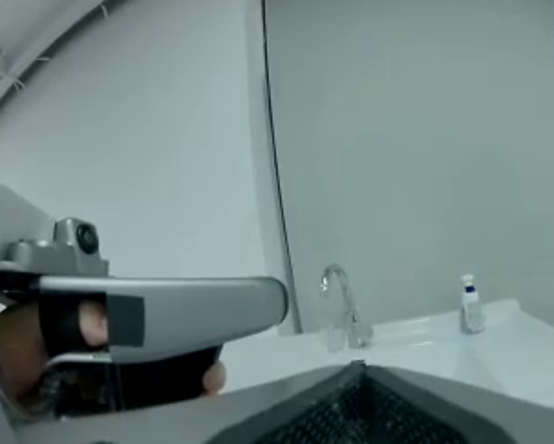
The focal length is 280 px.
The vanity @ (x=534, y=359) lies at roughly 13.1 in from the camera.
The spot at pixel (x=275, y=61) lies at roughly 44.6 in from the camera.
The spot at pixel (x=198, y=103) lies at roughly 40.8 in from the camera.
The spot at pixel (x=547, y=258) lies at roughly 25.7 in from the camera.
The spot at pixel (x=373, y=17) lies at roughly 39.2 in from the camera.
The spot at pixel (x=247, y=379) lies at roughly 28.6 in from the camera.
